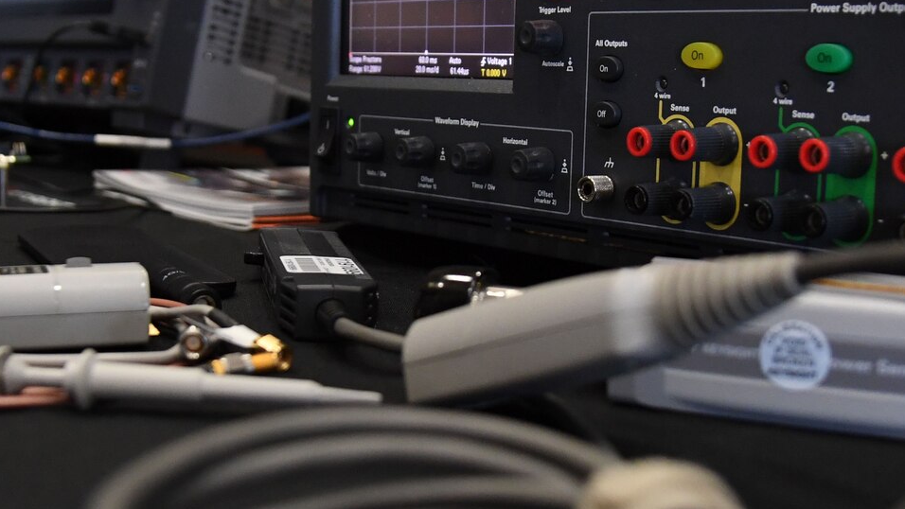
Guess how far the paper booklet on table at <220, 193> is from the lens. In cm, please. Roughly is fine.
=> 79
